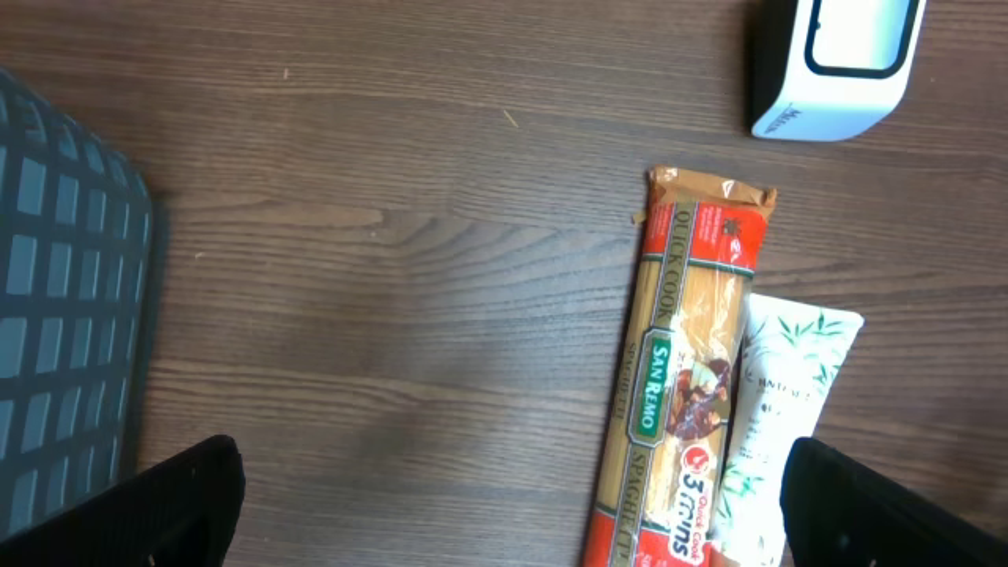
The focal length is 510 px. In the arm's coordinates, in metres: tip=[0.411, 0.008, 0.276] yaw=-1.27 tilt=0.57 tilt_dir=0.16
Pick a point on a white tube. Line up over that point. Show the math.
White tube: pixel (799, 336)
Going straight down, the gripper lands at: (470, 371)
Error right in the image: about 0.231 m
Error up in the image: about 0.027 m
Image right, in the arm's axes = (cos(yaw), sin(yaw)) = (cos(-1.27), sin(-1.27)) = (0.296, -0.955)
Image up, in the arm's axes = (-sin(yaw), cos(yaw)) = (0.955, 0.296)
Move = error right * image right + error up * image up = 0.231 * (0.296, -0.955) + 0.027 * (0.955, 0.296) = (0.094, -0.213) m
Goal = tip + move = (0.411, 0.008) + (0.094, -0.213) = (0.505, -0.205) m
Distance to move = sqrt(0.094^2 + (-0.213)^2) = 0.233 m
Already lined up (within 0.02 m)? 0.233 >= 0.02, so no
